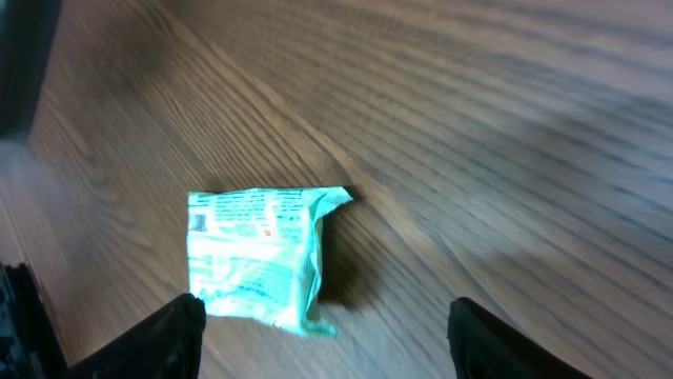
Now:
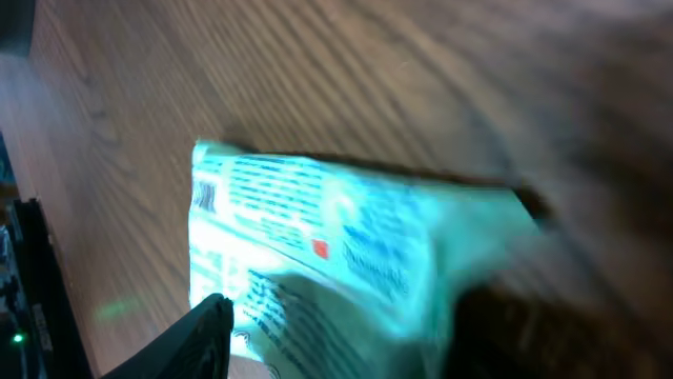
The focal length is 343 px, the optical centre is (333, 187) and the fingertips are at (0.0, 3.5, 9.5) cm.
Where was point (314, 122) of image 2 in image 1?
[261, 172]
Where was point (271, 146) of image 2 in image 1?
[236, 188]
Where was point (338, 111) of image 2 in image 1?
[273, 164]
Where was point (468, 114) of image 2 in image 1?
[331, 160]
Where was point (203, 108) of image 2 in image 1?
[191, 171]
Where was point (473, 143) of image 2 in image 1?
[334, 173]
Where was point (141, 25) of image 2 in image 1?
[141, 119]
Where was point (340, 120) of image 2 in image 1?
[274, 169]
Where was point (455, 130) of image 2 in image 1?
[327, 168]
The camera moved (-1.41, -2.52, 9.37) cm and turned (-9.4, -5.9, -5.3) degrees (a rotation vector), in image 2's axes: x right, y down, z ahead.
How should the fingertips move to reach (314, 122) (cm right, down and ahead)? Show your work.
Match in image 1: (261, 172)
Lens distortion: small
Corrected for the turn = (261, 172) rotated by (9.4, 5.9, 5.3) degrees = (300, 110)
Parallax in x = 300 - 314 = -14 px
Pixels from centre = 300 - 333 = -33 px
Depth = (focal length × move right - pixels from centre × move ahead) / parallax = (343 × (-1.41) - (-33) × 9.37) / (-14) = (-483.63 - (-309.21)) / (-14) = -174.42 / (-14) = 12.5 cm
Right of the camera = (x - centre x) × depth / focal length = (314 - 333) × 12.5 / 343 = -0.7 cm
Down from the camera = (y - centre y) × depth / focal length = (122 - 187) × 12.5 / 343 = -2.4 cm
Offset = (right, down, depth) - fingertips = (-0.7, -2.4, 12.5) - (0.0, 3.5, 9.5) = (-0.7, -5.9, 3.0) cm
Would closing now pinch that exact spot? no
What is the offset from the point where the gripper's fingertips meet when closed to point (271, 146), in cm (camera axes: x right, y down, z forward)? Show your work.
Match in image 1: (236, 188)
Lens distortion: small, but the shift is too small to rely on once the turn is undone
Depth ≈ 13.5 cm
Right of the camera = (x - centre x) × depth / focal length = (271 - 333) × 13.5 / 343 = -2.4 cm
Down from the camera = (y - centre y) × depth / focal length = (146 - 187) × 13.5 / 343 = -1.6 cm
Offset = (right, down, depth) - fingertips = (-2.4, -1.6, 13.5) - (0.0, 3.5, 9.5) = (-2.4, -5.1, 4.0) cm
Would closing now pinch that exact spot? no
